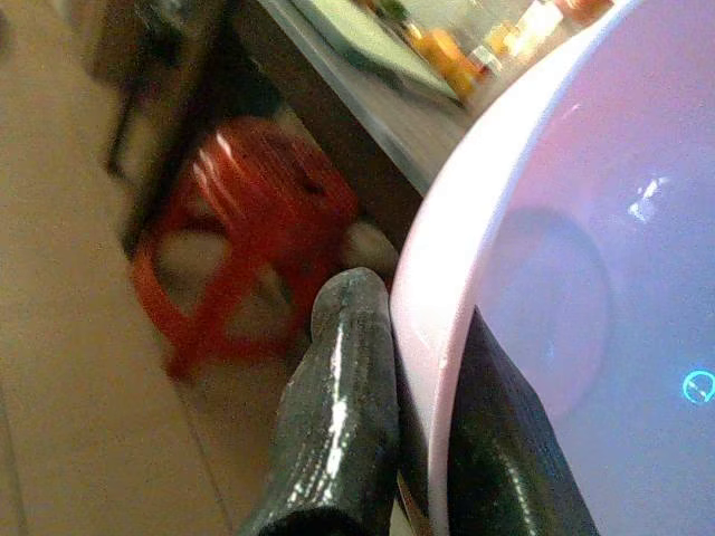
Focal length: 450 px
Which is the closer of the two, point x=335, y=233 or point x=580, y=418?
point x=580, y=418
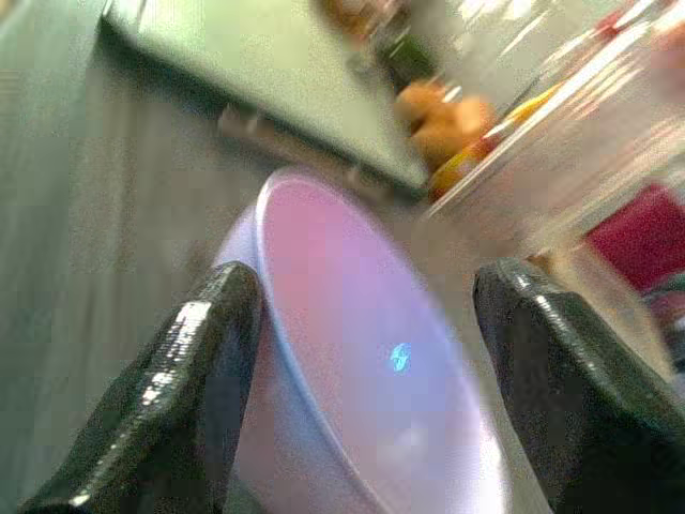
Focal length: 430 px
Which is the closer of the two, point x=265, y=47 or point x=451, y=342?
point x=451, y=342
